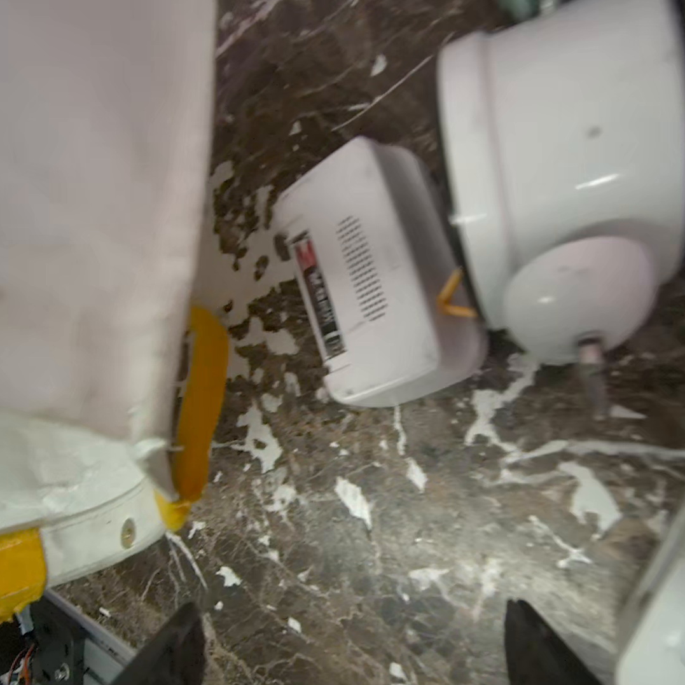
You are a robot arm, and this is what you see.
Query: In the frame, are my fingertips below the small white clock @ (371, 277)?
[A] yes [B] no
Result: [A]
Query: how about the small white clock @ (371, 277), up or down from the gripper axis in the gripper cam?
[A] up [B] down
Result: [A]
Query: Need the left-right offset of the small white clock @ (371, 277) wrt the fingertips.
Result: Right: 0.7 cm
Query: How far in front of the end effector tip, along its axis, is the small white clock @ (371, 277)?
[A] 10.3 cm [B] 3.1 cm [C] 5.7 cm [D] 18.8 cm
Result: [A]
